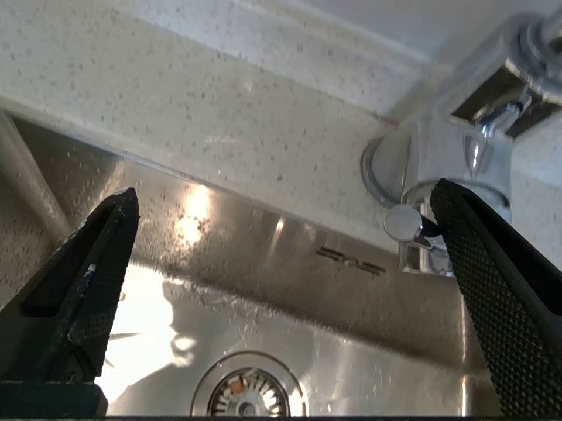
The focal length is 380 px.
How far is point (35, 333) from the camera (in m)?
0.072
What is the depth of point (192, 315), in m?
0.406
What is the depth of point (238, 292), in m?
0.410
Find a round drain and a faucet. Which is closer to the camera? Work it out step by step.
Round drain: pixel (249, 387), depth ≈ 39.1 cm
Faucet: pixel (525, 78), depth ≈ 18.0 cm
Compare the depths: 18.0 < 39.1
Answer: faucet
